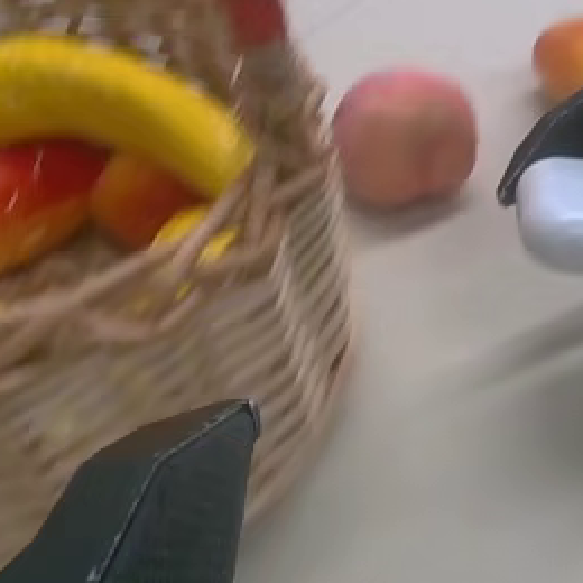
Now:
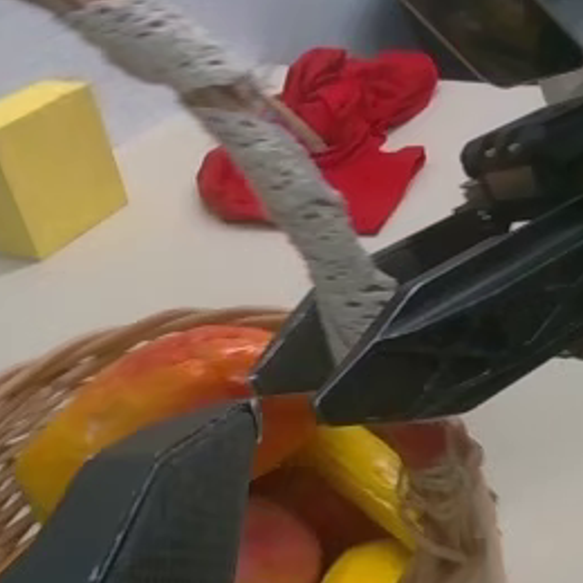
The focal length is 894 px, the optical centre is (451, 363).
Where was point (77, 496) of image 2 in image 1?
on the gripper
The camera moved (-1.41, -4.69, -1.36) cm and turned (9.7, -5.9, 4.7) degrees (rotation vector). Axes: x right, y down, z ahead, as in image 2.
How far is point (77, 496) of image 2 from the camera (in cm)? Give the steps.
In image 1: it moves with the camera, so can't triangulate
Depth ≈ 7.4 cm
